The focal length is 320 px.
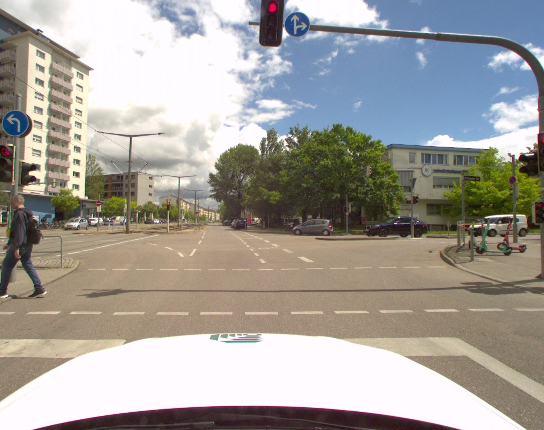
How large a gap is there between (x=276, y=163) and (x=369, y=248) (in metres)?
34.9

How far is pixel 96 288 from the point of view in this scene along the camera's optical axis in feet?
20.9

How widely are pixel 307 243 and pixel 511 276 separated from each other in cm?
1108

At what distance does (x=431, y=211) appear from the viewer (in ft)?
148

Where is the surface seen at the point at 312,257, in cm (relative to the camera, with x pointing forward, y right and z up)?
(1214, 141, -154)

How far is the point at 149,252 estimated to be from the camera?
13.2m

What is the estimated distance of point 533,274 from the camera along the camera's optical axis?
8.14 m

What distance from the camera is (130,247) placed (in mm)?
15261

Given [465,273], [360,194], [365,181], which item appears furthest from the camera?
[360,194]

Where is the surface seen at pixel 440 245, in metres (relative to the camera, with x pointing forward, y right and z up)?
(15.95, 7.68, -1.42)

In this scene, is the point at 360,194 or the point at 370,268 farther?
the point at 360,194

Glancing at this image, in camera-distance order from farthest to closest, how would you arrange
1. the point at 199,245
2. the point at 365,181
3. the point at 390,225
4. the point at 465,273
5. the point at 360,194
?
the point at 360,194
the point at 365,181
the point at 390,225
the point at 199,245
the point at 465,273

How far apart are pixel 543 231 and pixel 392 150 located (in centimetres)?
3659

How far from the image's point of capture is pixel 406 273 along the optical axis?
335 inches

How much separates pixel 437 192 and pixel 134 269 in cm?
4253

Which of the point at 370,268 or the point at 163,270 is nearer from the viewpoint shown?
the point at 163,270

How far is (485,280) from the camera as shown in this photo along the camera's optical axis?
777cm

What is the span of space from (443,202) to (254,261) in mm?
41002

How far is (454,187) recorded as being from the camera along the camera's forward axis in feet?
145

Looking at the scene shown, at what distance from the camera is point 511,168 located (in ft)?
129

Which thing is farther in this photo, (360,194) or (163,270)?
(360,194)

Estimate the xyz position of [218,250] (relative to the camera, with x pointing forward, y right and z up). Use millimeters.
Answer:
(14130, -2459, -1580)

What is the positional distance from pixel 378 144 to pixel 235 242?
2440 cm
